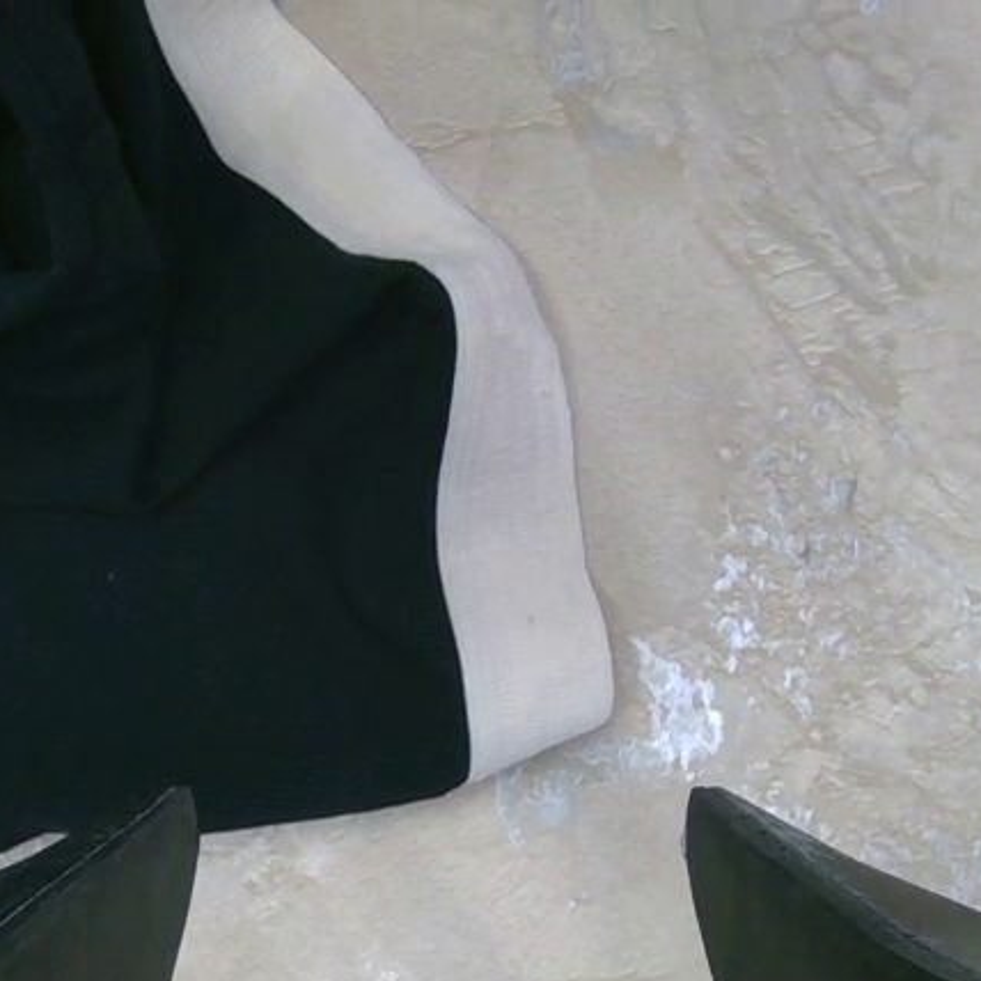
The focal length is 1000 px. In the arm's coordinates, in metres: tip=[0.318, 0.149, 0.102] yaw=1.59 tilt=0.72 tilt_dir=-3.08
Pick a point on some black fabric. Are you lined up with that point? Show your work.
Black fabric: at (12, 516)
Spot straight below the gripper: (448, 713)
Gap right in the picture ≈ -0.100 m
Gap up in the picture ≈ 0.045 m
Picture right, in the arm's axes = (cos(yaw), sin(yaw)) = (cos(1.59), sin(1.59)) = (-0.019, 1.000)
Picture up, in the arm's axes = (-sin(yaw), cos(yaw)) = (-1.000, -0.019)
Move = gap right * picture right + gap up * picture up = -0.100 * (-0.019, 1.000) + 0.045 * (-1.000, -0.019) = (-0.043, -0.101) m
Goal = tip + move = (0.318, 0.149) + (-0.043, -0.101) = (0.275, 0.048) m
Distance to move = sqrt((-0.043)^2 + (-0.101)^2) = 0.110 m
Lined up (within 0.02 m)? 0.110 >= 0.02, so no
